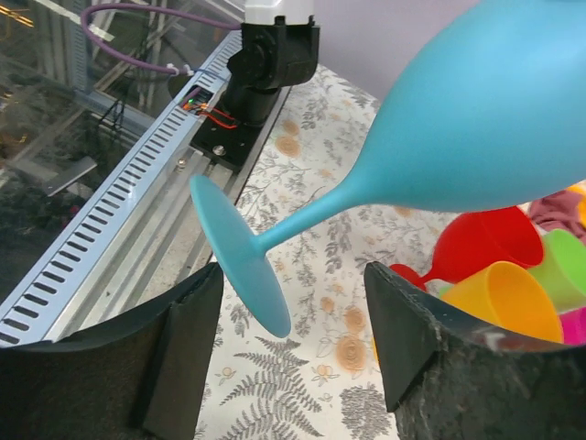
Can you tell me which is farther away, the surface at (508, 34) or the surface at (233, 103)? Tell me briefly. The more distant is the surface at (233, 103).
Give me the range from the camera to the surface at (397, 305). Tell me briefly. 10.5 cm from the camera.
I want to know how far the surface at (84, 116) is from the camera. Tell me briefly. Its depth is about 39.3 cm.
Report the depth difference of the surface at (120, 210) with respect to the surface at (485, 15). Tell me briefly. 24.5 cm, approximately.
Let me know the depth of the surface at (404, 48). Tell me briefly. It's about 67.0 cm away.
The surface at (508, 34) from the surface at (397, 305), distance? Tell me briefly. Roughly 8.8 cm in a straight line.
